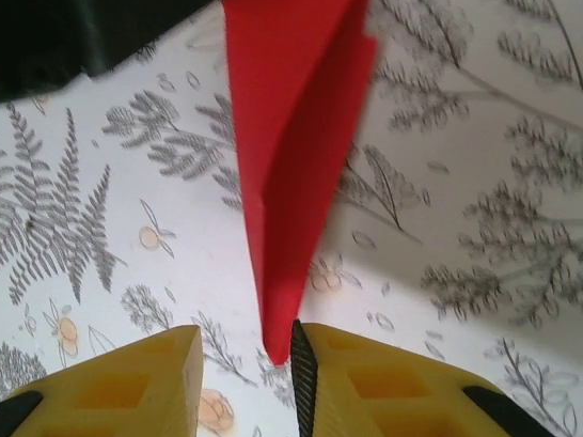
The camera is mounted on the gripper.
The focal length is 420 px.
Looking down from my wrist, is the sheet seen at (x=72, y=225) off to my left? yes
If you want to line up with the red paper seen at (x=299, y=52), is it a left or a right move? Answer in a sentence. To line up with the red paper seen at (x=299, y=52), the gripper must shift right.
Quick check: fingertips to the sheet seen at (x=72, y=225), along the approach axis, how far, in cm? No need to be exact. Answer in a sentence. Ignoring sideways offset, the sheet seen at (x=72, y=225) is ahead of the fingertips along the approach axis by 8 centimetres.
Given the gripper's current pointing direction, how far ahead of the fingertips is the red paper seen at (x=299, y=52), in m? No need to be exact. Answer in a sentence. The fingertips would draw level with the red paper seen at (x=299, y=52) after a forward move of 0.04 metres.
